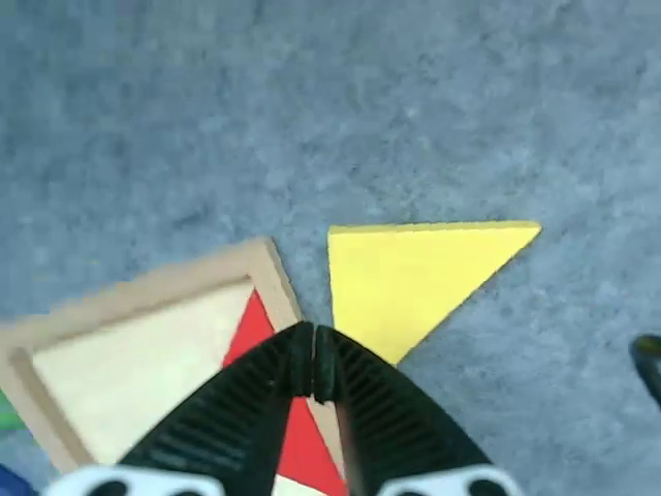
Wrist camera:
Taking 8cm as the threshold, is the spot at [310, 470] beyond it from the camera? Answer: Yep.
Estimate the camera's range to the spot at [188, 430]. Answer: About 8.5cm.
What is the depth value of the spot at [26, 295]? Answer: About 18.2cm.
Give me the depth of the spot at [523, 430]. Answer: About 18.2cm.
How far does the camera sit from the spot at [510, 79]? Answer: About 14.2cm.
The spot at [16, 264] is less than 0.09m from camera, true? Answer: Nope.
